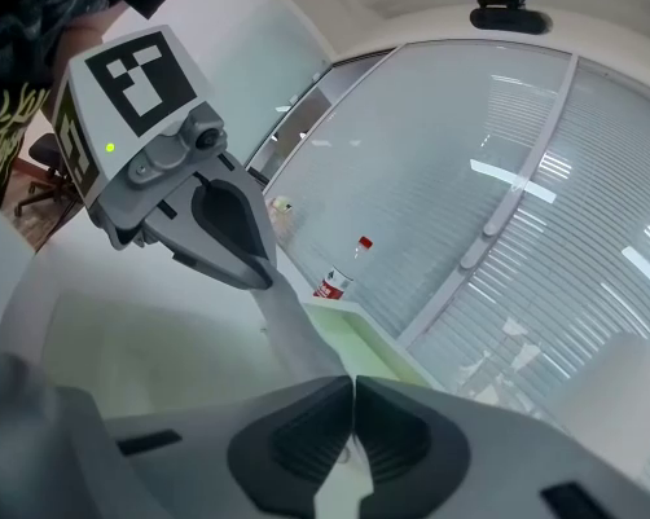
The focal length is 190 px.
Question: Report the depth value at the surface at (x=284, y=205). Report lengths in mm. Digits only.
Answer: 699

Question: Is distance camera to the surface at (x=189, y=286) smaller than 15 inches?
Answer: Yes.

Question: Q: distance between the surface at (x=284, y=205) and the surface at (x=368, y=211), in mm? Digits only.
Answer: 298

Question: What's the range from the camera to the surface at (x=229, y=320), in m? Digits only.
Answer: 0.268

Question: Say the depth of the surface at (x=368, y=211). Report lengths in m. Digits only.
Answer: 0.618

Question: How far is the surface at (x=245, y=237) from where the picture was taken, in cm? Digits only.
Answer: 15.9

